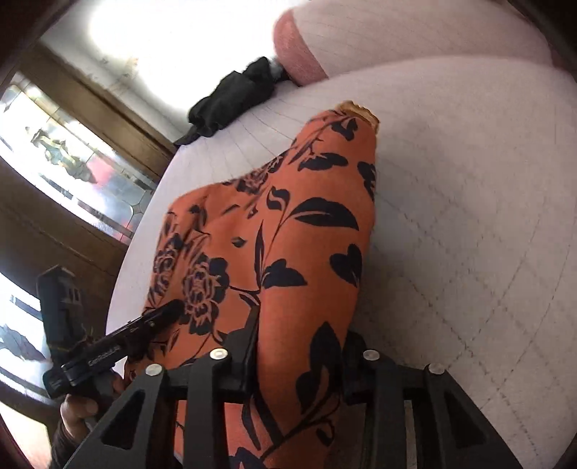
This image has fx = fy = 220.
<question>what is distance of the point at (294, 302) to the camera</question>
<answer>~3.3 inches.</answer>
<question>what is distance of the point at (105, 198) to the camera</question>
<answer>~28.5 inches.</answer>
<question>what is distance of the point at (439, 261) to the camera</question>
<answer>~4.4 inches.</answer>
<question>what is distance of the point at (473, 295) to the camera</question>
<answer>~3.6 inches.</answer>
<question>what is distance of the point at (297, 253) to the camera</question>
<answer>~3.6 inches.</answer>
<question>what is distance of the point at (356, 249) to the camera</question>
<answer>~3.8 inches.</answer>
